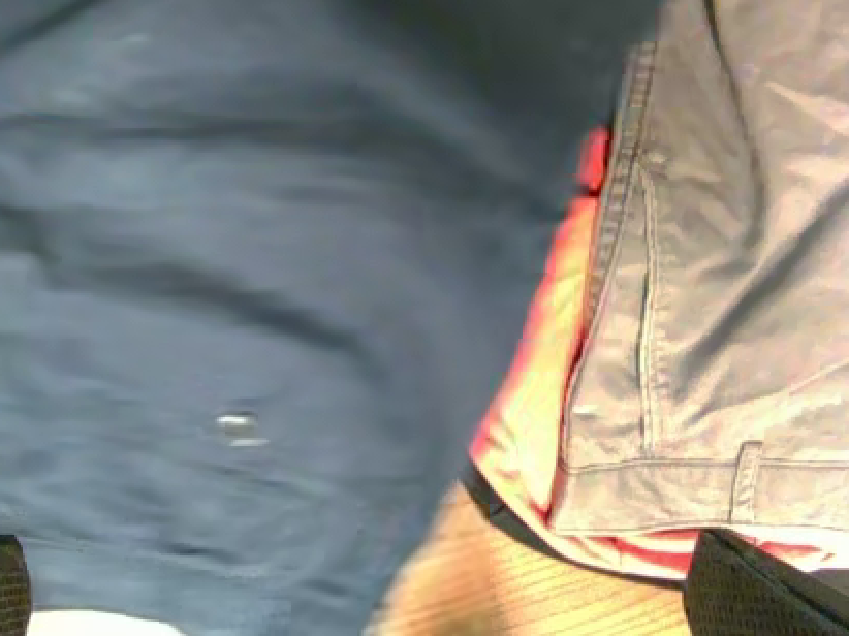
Operator: Gust hitting the navy fabric at (112, 211) on its outward-facing side: would it move right or left in the photo?
Robot: Right.
Operator: Is it true that the part of the grey garment at (796, 395) is anywhere but the left half of the image?
Robot: Yes.
